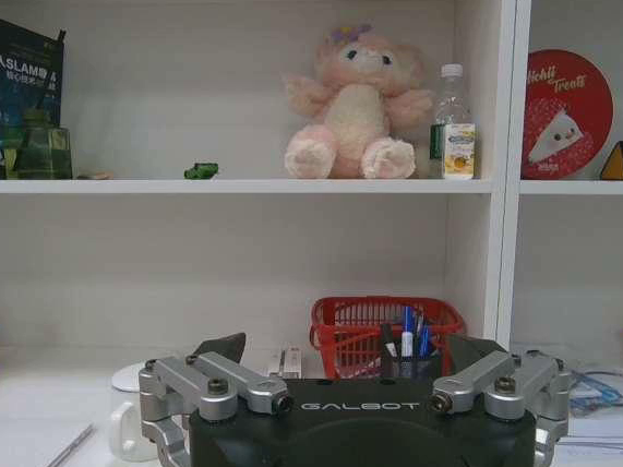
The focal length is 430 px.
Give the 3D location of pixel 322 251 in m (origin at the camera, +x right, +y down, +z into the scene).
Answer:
(0.022, 0.036, 0.857)

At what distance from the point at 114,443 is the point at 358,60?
64.5 cm

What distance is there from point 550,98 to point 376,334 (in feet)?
1.638

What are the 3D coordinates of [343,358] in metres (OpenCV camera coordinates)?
(0.052, 0.206, 0.702)

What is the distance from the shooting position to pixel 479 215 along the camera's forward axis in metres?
0.644

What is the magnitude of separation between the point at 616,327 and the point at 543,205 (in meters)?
0.297

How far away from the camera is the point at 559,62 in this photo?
0.716 metres

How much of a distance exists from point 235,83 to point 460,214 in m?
0.487

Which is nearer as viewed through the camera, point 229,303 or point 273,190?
point 273,190

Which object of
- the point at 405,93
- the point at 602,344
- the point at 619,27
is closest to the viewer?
the point at 405,93

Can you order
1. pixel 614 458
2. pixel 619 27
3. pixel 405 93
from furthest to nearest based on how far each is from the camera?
pixel 619 27 > pixel 405 93 > pixel 614 458

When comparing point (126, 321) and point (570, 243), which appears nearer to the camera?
point (570, 243)

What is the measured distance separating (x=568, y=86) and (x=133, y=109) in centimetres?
79.6

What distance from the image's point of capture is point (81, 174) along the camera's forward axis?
0.870m

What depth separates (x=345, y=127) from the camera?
683mm

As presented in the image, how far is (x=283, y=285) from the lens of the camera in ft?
2.856

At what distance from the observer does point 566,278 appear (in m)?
0.838

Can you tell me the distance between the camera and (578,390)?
0.632 metres

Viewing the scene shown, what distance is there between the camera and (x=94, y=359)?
84.8 centimetres

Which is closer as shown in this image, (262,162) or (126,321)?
(262,162)

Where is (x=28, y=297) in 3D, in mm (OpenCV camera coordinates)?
(-592, 134, 909)

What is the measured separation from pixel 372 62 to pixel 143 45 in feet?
1.464

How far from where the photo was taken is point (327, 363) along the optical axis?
711mm
